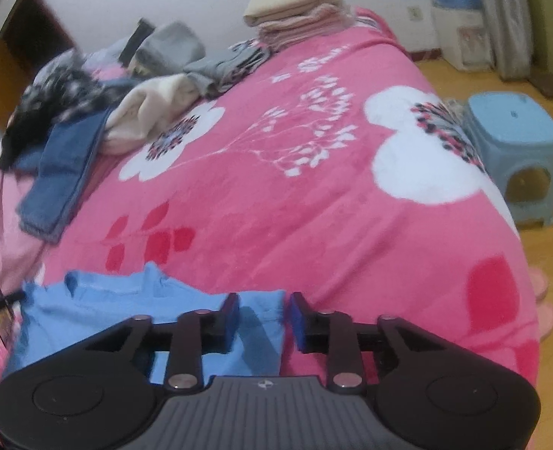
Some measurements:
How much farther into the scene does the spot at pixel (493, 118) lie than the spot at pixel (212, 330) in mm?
Depth difference is 399mm.
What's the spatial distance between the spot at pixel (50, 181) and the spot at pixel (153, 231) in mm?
425mm or so.
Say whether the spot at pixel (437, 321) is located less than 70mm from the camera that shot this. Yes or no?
No.
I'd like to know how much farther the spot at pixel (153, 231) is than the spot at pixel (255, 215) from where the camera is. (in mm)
Depth difference is 65mm.
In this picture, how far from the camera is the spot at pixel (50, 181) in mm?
Somewhere near 484mm.
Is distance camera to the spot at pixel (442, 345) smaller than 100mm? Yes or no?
Yes.
